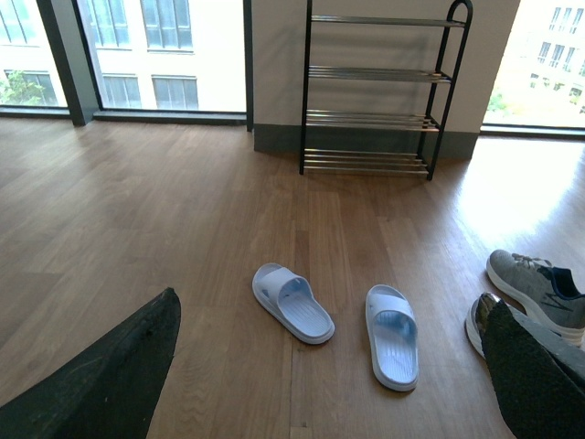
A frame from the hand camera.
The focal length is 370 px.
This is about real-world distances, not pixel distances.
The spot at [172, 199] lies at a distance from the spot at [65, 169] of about 1.7 feet.
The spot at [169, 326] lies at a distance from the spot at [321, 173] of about 4.3 feet.
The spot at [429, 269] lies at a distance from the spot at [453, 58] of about 2.8 feet.
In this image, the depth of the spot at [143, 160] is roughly 4.8 feet.
